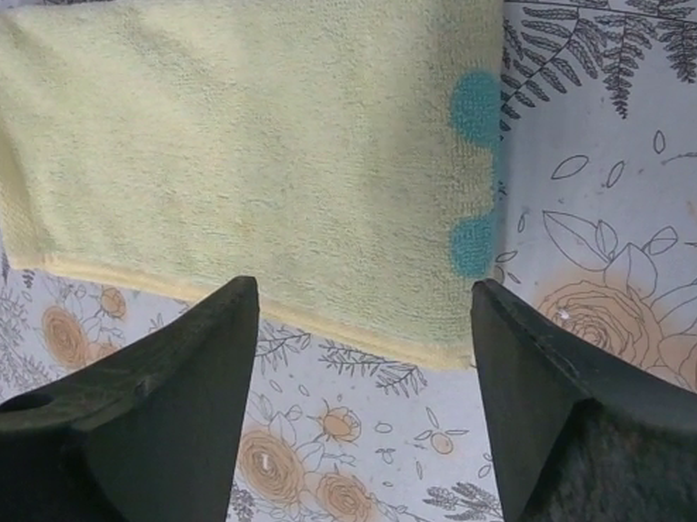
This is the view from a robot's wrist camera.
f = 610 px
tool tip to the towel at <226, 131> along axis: 9cm.
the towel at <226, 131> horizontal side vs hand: Left.
